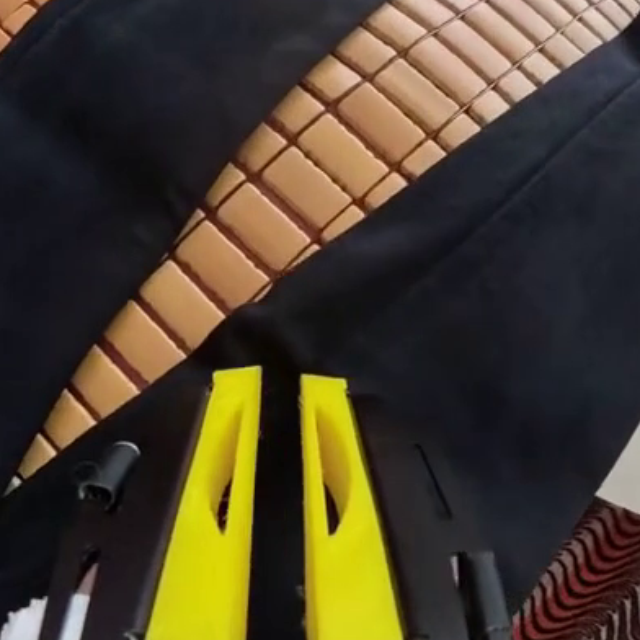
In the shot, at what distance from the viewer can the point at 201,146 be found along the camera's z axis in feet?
0.621

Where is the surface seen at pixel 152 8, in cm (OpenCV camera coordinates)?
(-8.0, -15.8, 19.3)

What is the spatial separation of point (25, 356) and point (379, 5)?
24.0cm

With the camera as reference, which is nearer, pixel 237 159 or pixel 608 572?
pixel 237 159

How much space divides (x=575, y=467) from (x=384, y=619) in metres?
0.157

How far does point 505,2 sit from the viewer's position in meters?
0.217

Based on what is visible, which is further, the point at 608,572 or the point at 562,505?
the point at 608,572

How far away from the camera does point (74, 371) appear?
177 millimetres

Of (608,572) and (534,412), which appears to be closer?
(534,412)

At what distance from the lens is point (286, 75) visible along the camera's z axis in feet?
0.649

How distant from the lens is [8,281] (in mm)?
173

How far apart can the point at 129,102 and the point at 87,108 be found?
0.070 feet

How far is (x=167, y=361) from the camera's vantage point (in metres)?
0.180

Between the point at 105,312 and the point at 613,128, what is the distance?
0.267 m

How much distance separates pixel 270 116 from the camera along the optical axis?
0.641ft

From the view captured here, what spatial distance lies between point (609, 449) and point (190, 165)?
0.224 metres

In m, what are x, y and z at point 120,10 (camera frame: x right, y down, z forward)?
(-0.097, -0.160, 0.192)

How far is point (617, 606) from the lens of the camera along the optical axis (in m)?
0.268

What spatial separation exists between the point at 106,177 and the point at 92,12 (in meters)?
0.101

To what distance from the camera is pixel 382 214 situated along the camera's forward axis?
19.1 cm

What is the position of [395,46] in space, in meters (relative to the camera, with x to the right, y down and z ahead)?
(0.038, -0.135, 0.205)
